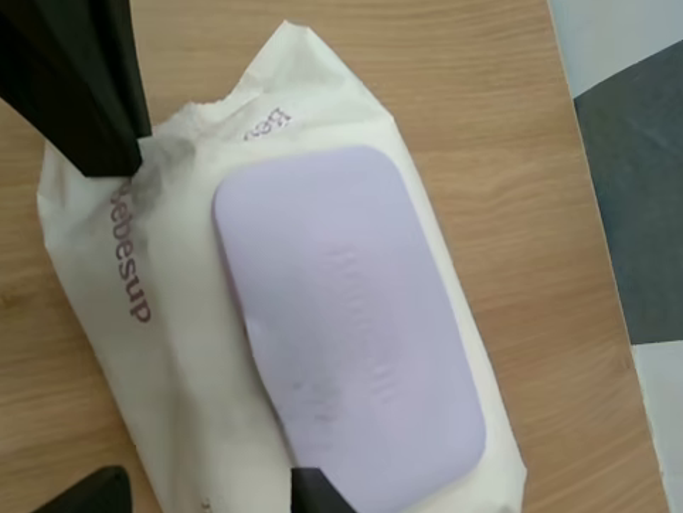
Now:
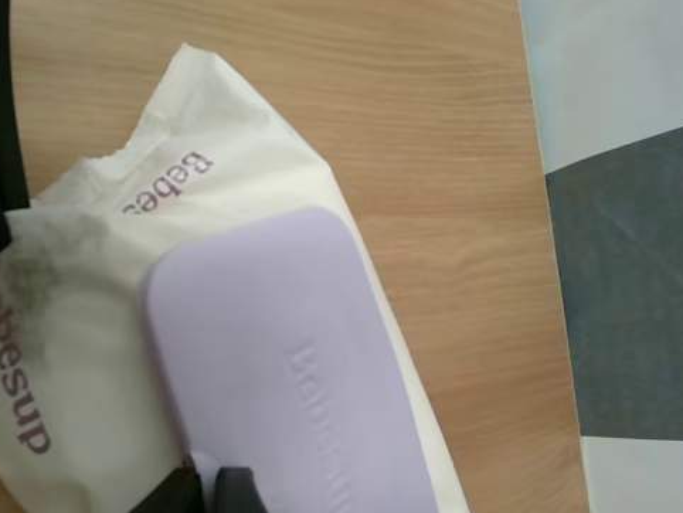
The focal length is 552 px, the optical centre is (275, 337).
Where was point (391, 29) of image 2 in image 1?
out of view
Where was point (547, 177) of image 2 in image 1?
[575, 101]
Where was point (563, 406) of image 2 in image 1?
[610, 317]
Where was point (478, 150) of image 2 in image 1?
[503, 83]
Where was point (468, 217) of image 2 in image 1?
[499, 147]
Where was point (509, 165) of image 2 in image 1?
[535, 93]
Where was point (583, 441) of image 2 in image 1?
[633, 350]
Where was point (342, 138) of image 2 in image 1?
[372, 87]
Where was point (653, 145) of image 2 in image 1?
[679, 51]
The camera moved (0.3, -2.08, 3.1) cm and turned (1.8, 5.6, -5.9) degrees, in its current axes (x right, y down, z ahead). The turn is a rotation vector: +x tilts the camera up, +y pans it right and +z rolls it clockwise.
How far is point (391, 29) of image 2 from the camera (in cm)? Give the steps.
Same point in image 1: out of view, so can't triangulate
Depth: about 25.2 cm
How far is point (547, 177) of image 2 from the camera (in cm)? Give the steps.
Same point in image 1: (575, 101)
Lens distortion: small
With the camera's turn undone = (575, 101) rotated by (-1.8, -5.6, 5.9) degrees = (526, 159)
Parallax in x = 526 - 547 = -21 px
Pixels from centre = 526 - 275 = 251 px
Depth = (focal length * move right - pixels from centre * move ahead) / parallax = (552 * 0.3 - 251 * 3.1) / (-21) = (165.6 - 778.1) / (-21) = -612.5 / (-21) = 29.2 cm
